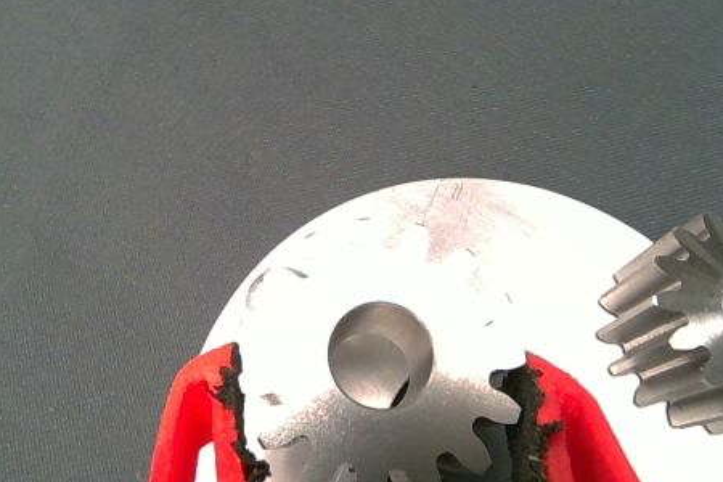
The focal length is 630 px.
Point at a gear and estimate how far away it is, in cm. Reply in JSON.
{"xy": [714, 309], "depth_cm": 11.5}
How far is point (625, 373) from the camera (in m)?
0.132
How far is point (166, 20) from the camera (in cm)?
17.9
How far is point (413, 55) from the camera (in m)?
0.178
